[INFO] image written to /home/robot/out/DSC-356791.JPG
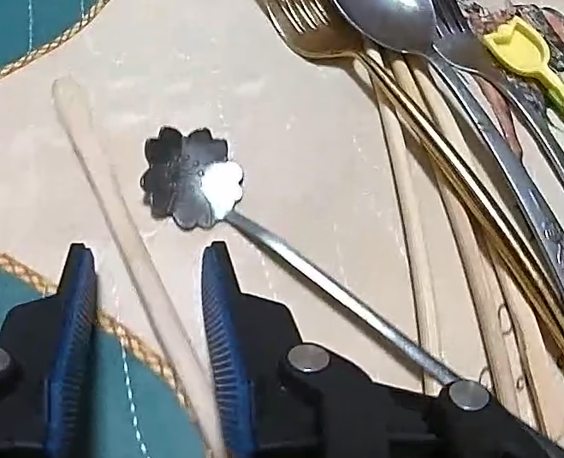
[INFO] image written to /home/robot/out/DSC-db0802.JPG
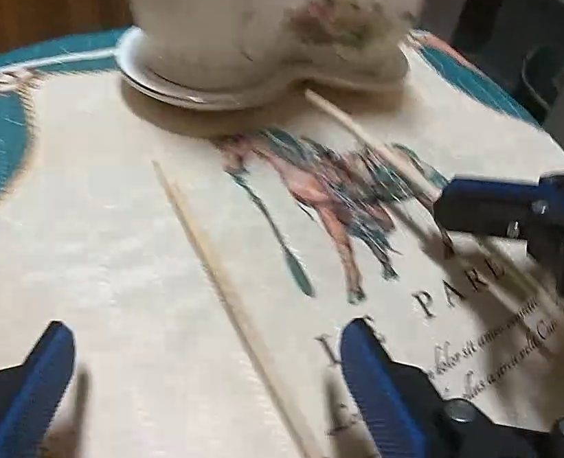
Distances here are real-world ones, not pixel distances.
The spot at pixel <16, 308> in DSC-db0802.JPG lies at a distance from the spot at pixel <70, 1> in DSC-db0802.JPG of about 101.3cm.
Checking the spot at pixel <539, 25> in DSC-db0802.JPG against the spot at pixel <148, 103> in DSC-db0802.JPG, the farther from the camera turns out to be the spot at pixel <539, 25> in DSC-db0802.JPG.
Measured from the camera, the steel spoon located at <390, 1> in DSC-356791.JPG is 16.8cm away.
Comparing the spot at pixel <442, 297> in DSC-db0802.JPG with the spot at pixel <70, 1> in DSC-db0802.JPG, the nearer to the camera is the spot at pixel <442, 297> in DSC-db0802.JPG.
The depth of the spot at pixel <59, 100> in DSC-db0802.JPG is 20.0cm.
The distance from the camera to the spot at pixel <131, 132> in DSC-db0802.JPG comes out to 19.7cm.
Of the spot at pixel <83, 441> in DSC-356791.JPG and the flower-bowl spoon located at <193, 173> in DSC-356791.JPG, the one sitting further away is the flower-bowl spoon located at <193, 173> in DSC-356791.JPG.
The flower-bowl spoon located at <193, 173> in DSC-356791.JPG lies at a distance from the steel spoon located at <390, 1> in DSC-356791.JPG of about 9.2cm.
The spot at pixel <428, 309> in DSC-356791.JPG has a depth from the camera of 13.7cm.
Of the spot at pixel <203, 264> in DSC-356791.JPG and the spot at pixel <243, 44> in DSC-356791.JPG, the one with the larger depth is the spot at pixel <243, 44> in DSC-356791.JPG.
